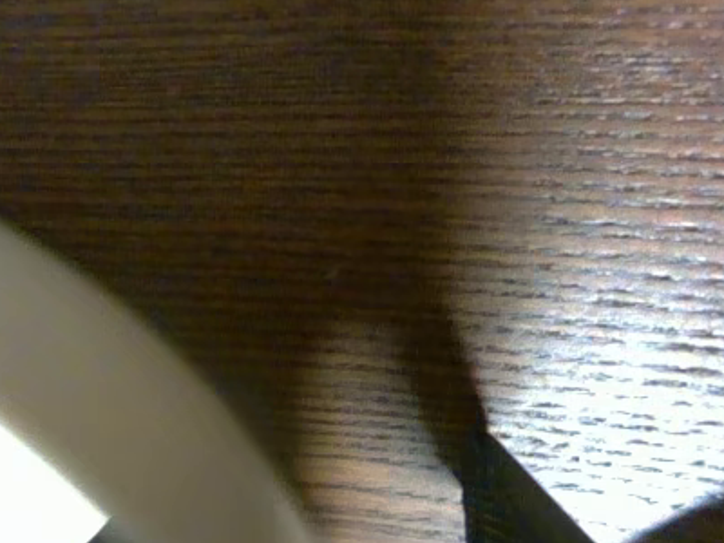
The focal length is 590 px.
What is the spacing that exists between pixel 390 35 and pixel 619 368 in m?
0.060

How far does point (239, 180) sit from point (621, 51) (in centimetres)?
5.4

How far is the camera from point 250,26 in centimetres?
7.9

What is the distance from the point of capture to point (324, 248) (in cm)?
9.0

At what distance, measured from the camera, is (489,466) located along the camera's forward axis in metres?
0.083

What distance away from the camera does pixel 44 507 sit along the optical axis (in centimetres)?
10.2

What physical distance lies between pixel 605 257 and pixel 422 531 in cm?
5.8

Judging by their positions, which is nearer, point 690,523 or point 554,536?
point 554,536

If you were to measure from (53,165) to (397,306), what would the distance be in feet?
0.192

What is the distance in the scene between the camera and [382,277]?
9.0 centimetres

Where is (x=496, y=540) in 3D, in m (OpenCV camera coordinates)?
(0.014, 0.029, 0.065)

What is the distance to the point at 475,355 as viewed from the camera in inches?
3.67

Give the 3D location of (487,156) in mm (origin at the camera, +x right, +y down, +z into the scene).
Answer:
(17, -16, 82)

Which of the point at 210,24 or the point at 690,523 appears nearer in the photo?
the point at 210,24

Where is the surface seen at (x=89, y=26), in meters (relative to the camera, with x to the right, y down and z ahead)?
(-0.039, -0.035, 0.081)

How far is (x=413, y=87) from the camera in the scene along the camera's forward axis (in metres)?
0.080

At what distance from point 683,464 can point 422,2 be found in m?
0.081

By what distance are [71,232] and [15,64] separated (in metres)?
0.027

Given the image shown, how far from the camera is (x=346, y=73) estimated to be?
0.080 metres

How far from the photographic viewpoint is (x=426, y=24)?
0.077 metres
